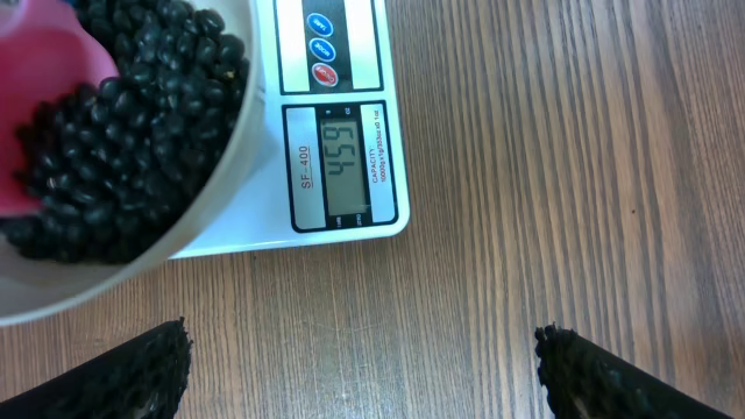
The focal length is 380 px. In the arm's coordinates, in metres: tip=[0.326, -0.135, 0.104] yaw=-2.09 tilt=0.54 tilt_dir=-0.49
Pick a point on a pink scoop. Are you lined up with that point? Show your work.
Pink scoop: pixel (55, 58)
Where the gripper would land: (375, 287)
Gap right in the image ≈ -0.120 m
Gap up in the image ≈ 0.093 m
Image right, in the arm's axes = (cos(yaw), sin(yaw)) = (cos(-2.09), sin(-2.09)) = (-0.496, -0.868)
Image up, in the arm's axes = (-sin(yaw), cos(yaw)) = (0.868, -0.496)
Move = gap right × image right + gap up × image up = -0.120 × (-0.496, -0.868) + 0.093 × (0.868, -0.496) = (0.140, 0.058) m
Goal = tip + move = (0.326, -0.135) + (0.140, 0.058) = (0.466, -0.077) m
Length of the move = √(0.140² + 0.058²) = 0.152 m
Lined up (within 0.02 m)? 0.152 ≥ 0.02, so no
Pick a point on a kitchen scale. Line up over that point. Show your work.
Kitchen scale: pixel (321, 196)
Where the gripper would land: (375, 287)
Gap right in the image ≈ -0.028 m
Gap up in the image ≈ 0.049 m
Image right, in the arm's axes = (cos(yaw), sin(yaw)) = (cos(-2.09), sin(-2.09)) = (-0.496, -0.868)
Image up, in the arm's axes = (-sin(yaw), cos(yaw)) = (0.868, -0.496)
Move = gap right × image right + gap up × image up = -0.028 × (-0.496, -0.868) + 0.049 × (0.868, -0.496) = (0.056, 0.000) m
Goal = tip + move = (0.326, -0.135) + (0.056, 0.000) = (0.382, -0.135) m
Length of the move = √(0.056² + 0.000²) = 0.056 m
Lined up before moving (within 0.02 m)? 0.056 ≥ 0.02, so no
